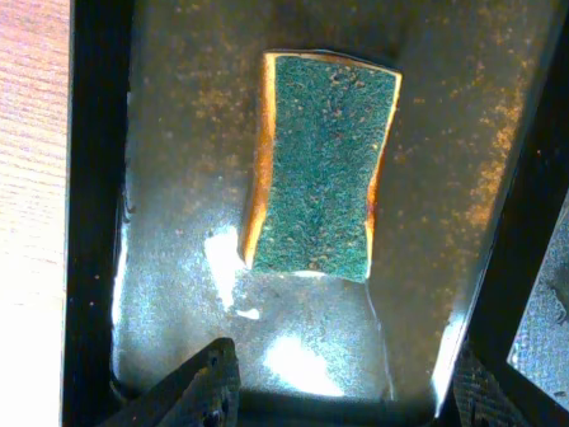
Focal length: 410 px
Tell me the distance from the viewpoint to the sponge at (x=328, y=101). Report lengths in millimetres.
Around 154 millimetres.
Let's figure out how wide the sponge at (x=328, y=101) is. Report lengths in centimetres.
Around 4.9 centimetres.
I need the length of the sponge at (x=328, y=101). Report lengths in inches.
Around 3.4 inches.
